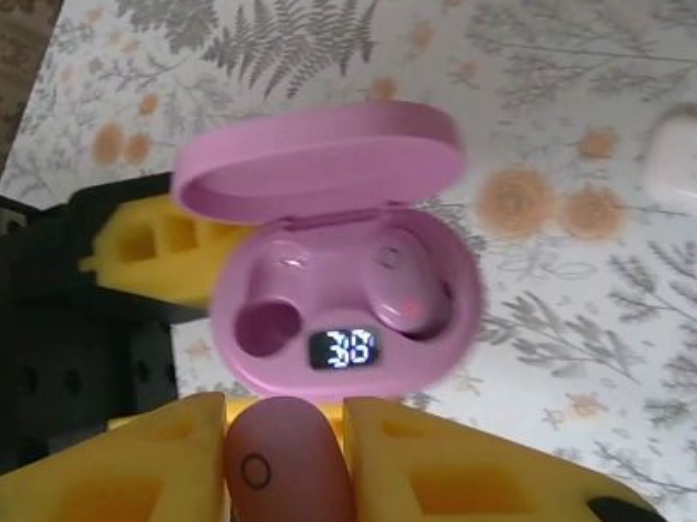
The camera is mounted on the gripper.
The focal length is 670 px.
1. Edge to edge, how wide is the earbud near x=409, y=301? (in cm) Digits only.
1.4
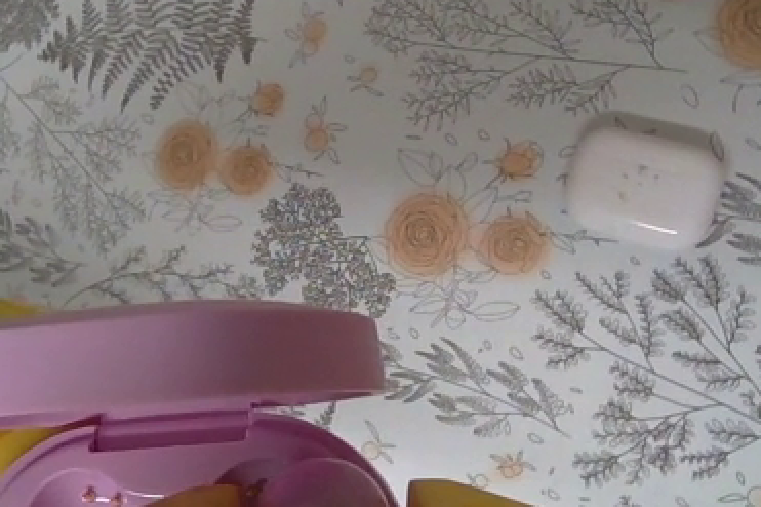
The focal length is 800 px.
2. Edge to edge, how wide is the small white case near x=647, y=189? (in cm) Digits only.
5.7
